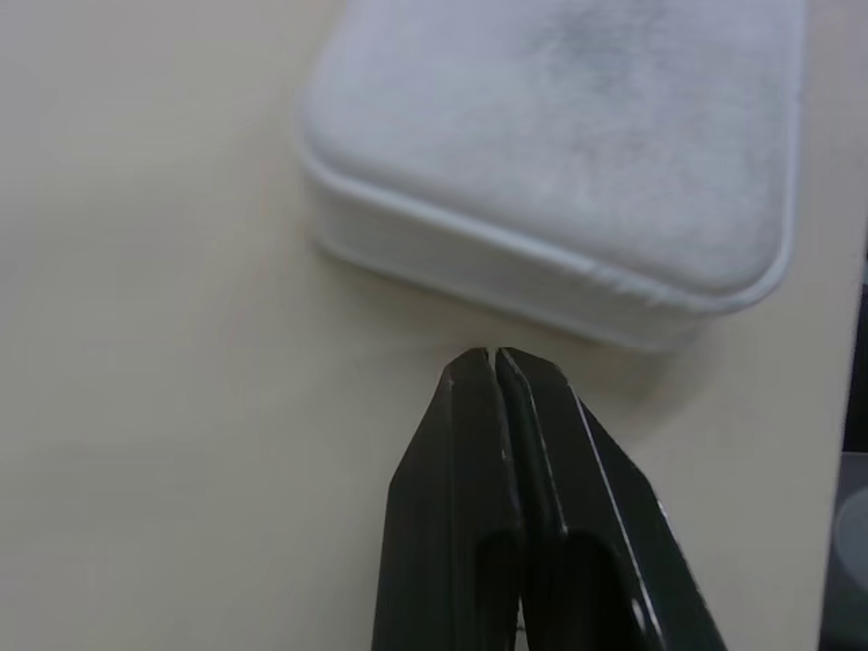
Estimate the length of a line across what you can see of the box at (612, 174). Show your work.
True size ≈ 8.2 cm
Opposite edges: (305, 174), (796, 174)
Apparent size = 796 - 305 = 491 px
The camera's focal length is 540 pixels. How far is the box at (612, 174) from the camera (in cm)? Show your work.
Depth = focal length × true size / apparent size = 540 × 8.2 / 491 = 9.0 cm
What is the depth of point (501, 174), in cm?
8.1
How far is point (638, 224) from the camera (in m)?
0.080
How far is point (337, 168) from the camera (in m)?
0.081
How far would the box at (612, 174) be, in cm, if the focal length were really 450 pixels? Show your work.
Depth = focal length × true size / apparent size = 450 × 8.2 / 491 = 7.5 cm
